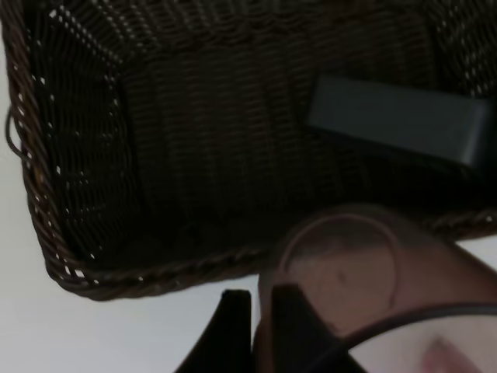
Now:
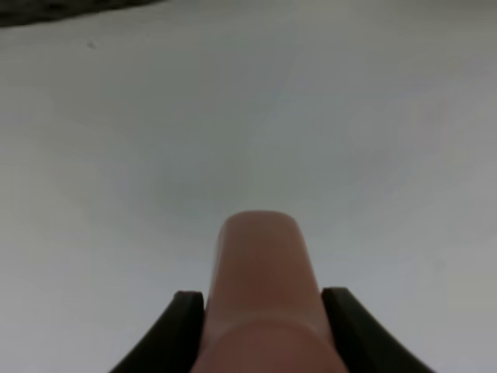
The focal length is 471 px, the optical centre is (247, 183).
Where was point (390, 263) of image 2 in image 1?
out of view
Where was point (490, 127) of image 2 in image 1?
out of view
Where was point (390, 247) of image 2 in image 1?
out of view
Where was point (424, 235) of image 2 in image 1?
out of view
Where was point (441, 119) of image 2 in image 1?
out of view
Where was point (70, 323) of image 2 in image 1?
out of view
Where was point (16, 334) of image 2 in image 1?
out of view
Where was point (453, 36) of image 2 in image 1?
out of view
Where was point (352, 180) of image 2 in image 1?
out of view
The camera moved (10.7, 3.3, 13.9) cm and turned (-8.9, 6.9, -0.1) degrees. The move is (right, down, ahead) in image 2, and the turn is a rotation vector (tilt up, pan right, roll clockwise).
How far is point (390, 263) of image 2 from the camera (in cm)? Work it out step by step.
In image 1: out of view, so can't triangulate
Depth by eye ≈ 23.1 cm
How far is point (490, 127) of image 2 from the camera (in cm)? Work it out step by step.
In image 1: out of view, so can't triangulate
Depth by eye ≈ 22.5 cm
